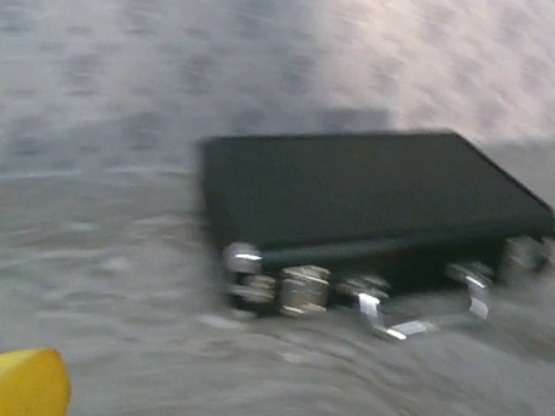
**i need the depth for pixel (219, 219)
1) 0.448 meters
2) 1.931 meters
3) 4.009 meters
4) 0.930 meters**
1) 0.448 meters

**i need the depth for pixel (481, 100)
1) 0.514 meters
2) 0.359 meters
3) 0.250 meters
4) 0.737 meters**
4) 0.737 meters

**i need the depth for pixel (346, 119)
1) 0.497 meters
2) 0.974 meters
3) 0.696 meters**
3) 0.696 meters

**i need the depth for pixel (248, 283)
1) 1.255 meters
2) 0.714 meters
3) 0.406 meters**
3) 0.406 meters

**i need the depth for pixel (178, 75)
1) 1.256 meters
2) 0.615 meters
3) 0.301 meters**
2) 0.615 meters

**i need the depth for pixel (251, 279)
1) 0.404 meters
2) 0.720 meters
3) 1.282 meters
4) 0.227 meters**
1) 0.404 meters

